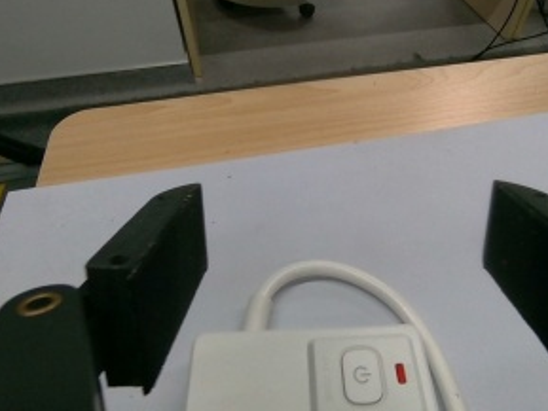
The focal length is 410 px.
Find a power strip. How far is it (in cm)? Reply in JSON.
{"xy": [344, 368], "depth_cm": 14.5}
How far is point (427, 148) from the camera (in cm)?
26.0
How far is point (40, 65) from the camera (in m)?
1.305
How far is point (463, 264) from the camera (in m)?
0.206
